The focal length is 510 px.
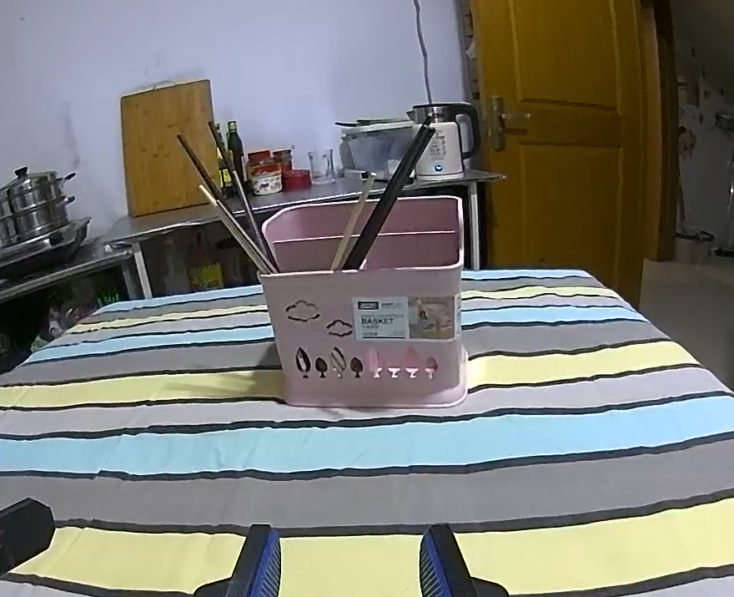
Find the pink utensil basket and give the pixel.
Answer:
(371, 331)

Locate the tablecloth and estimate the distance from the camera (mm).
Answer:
[432,452], 315 mm

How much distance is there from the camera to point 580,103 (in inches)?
68.02

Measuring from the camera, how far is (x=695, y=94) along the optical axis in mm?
3057

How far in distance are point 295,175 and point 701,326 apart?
1990 mm

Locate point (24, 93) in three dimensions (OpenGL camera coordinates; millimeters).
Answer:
(-1147, 793, -1400)

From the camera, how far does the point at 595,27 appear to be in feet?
5.424

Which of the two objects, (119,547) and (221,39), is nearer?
(119,547)

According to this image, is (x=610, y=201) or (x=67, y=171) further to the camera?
(x=610, y=201)

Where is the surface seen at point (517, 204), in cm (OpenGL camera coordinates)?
(52.5, 34.8, -174.8)

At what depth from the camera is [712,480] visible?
9.85 inches

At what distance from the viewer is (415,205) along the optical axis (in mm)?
420

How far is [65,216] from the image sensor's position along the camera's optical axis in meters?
1.348

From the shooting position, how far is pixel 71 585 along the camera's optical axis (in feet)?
0.728

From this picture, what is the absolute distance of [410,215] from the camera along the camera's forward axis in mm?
422

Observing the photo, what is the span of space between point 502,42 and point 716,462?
1651 millimetres

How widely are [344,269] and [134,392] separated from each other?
0.239m

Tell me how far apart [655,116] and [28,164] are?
334.2 centimetres
